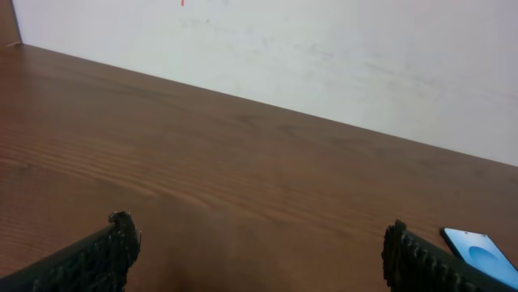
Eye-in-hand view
Q: To aim straight at the phone near (477, 248), how far up or down in the gripper frame should the gripper travel, in metres? Leave out the unit. Use signs: + is down.
A: 0.209
